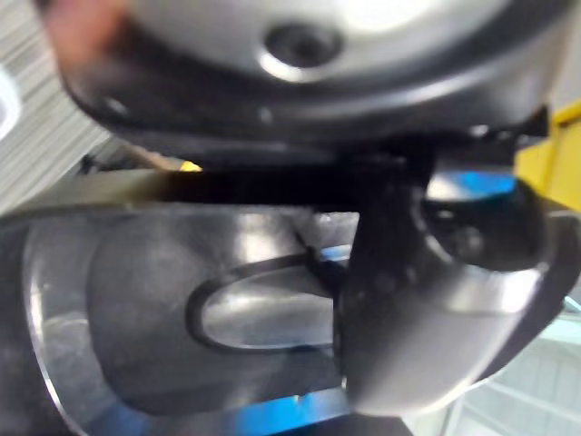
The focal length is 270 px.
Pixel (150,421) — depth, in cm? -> About 12.6 cm
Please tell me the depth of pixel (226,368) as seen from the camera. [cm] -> About 12.5 cm
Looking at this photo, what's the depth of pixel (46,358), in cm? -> About 9.9 cm
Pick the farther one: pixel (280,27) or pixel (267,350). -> Pixel (267,350)
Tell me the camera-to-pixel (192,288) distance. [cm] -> About 10.9 cm
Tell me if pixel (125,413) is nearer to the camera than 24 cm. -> Yes
